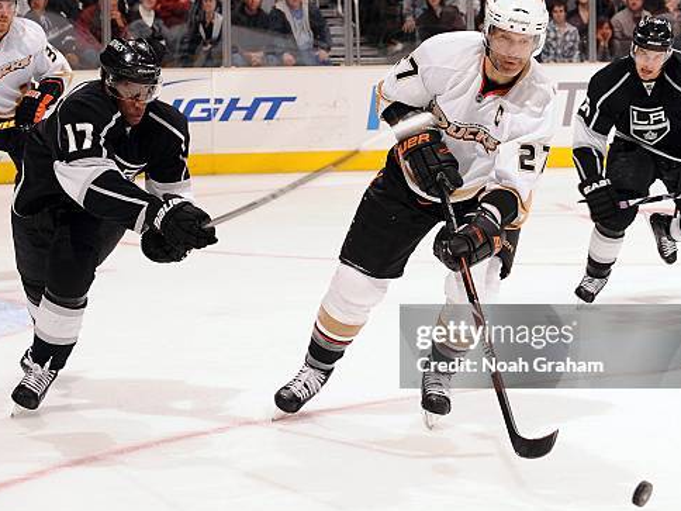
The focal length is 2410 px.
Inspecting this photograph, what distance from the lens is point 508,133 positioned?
5540mm

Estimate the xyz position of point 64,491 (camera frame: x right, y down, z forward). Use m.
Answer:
(-0.56, 0.48, 4.85)

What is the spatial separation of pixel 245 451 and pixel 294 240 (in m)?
5.63

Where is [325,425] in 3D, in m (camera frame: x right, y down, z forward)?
(-0.04, 0.41, 5.78)

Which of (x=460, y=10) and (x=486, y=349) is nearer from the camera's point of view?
(x=486, y=349)

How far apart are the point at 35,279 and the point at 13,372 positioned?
0.61 m

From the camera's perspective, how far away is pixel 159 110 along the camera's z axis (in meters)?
5.85

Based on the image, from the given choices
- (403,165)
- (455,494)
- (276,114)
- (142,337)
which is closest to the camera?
(455,494)

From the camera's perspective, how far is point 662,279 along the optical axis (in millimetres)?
9223

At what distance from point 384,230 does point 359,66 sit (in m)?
10.1

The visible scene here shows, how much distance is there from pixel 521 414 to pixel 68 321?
114 centimetres

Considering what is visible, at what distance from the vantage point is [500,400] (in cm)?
515

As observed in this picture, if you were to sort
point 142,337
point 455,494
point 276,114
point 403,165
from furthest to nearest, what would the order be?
point 276,114 → point 142,337 → point 403,165 → point 455,494

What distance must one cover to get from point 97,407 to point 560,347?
68.5 inches

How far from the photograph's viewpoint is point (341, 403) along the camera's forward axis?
20.2 feet

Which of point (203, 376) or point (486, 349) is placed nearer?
point (486, 349)

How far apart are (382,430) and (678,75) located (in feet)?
8.65

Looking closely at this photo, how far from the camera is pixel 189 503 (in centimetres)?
474

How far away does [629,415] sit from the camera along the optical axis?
5896 mm

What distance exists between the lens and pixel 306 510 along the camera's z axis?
15.3 ft

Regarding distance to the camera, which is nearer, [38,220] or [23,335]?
[38,220]

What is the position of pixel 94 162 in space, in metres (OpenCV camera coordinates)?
(-0.57, -0.21, 5.55)

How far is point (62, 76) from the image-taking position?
9294 mm
